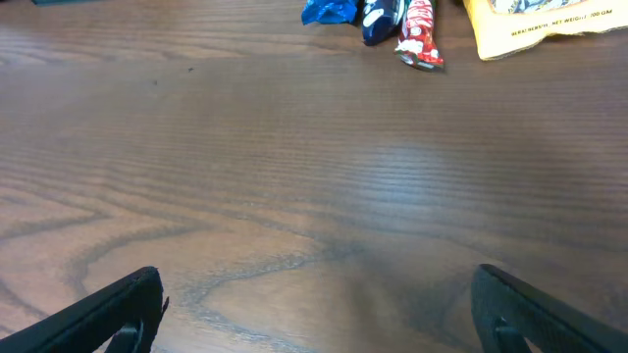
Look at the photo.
<question>Please tell me whether the point at [530, 263] or the point at [271, 148] is farther from the camera.</question>
<answer>the point at [271, 148]</answer>
<question>i need the depth for the point at [107, 147]
(Unit: m)</question>
<answer>0.285 metres</answer>
<question>Need depth of the point at [350, 93] from the camera. (Unit: m)</question>
<answer>0.261 metres</answer>
<question>If I'm looking through this camera, how far away is the point at [533, 137]? (Unit: m)</question>
<answer>0.209 metres</answer>
<question>Depth to the point at [367, 272], please. (Unit: m)</question>
<answer>0.186 metres</answer>
<question>Determine whether the point at [264, 85] is located at a distance greater than 0.58 metres from the camera. (Y/N)</question>
<answer>N</answer>
